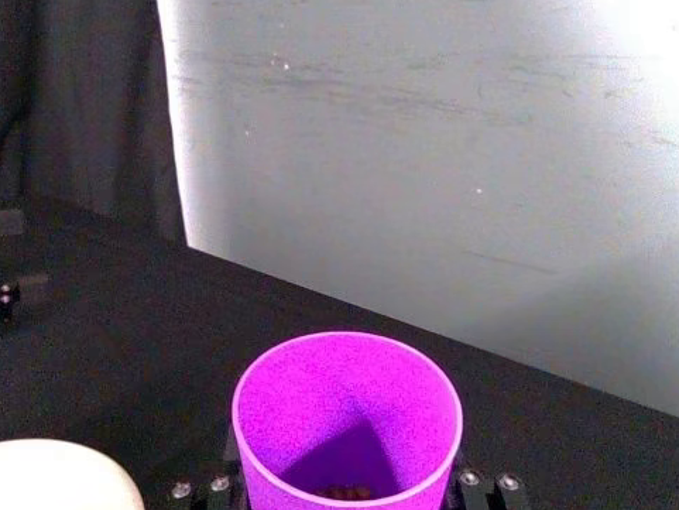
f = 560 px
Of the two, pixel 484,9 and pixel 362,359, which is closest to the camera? Pixel 362,359.
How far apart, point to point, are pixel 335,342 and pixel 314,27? Approximately 28.8 in.
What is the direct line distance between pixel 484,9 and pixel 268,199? Approximately 18.2 in.
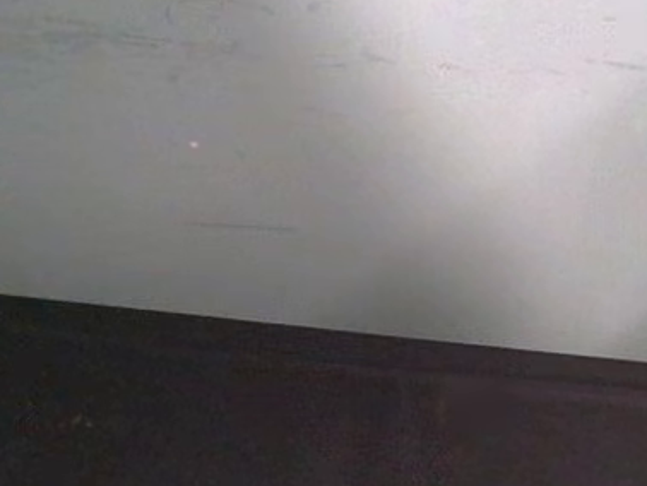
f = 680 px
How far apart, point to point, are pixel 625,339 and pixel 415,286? Approximately 9.3 in.
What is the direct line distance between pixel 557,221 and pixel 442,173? Approximately 5.0 in.
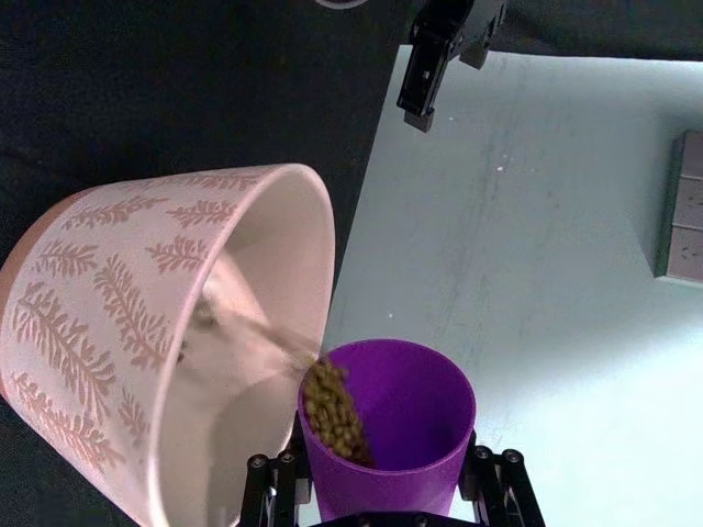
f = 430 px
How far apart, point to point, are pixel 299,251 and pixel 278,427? Approximately 3.3 in.
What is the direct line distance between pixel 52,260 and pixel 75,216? Approximately 0.7 in.
